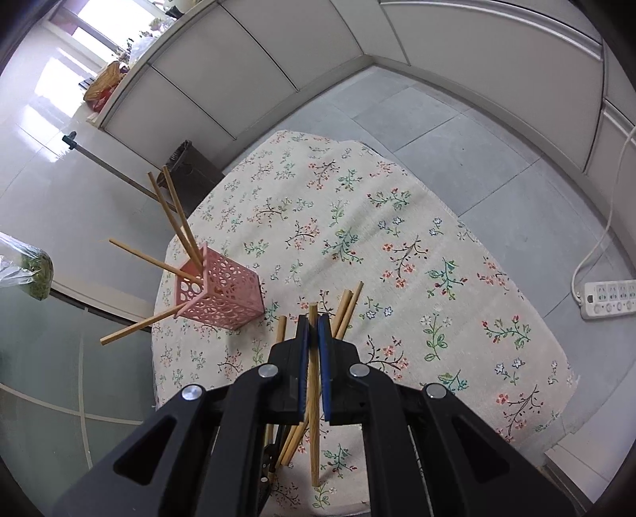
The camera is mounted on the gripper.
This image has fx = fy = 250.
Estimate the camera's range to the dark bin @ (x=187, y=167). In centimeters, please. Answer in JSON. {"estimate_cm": 89.8}
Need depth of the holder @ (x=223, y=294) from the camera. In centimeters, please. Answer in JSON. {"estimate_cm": 27.2}
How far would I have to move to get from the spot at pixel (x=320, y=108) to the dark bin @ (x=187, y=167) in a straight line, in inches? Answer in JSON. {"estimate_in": 26.0}
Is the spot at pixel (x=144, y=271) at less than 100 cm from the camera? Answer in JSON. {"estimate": true}
